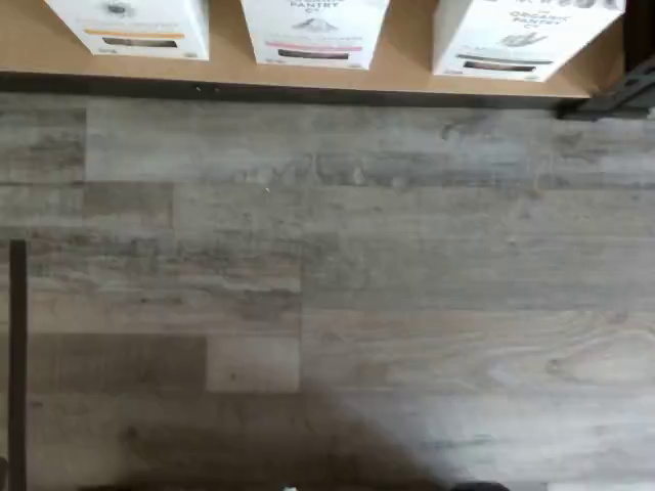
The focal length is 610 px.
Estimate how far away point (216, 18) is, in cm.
65.5
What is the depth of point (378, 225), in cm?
72.4
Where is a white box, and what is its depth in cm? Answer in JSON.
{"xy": [524, 34], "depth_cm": 53.9}
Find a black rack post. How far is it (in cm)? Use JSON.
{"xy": [614, 97], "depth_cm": 66.7}
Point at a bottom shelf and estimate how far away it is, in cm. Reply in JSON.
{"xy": [409, 56], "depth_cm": 66.6}
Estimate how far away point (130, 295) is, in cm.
70.8
